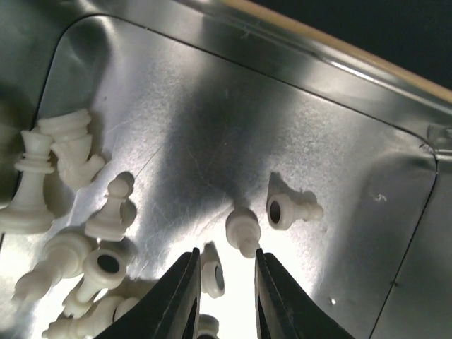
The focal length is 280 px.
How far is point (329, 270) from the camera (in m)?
0.135
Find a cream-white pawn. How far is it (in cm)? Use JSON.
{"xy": [65, 252], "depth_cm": 11.1}
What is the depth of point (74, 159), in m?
0.108
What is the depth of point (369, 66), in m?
0.072
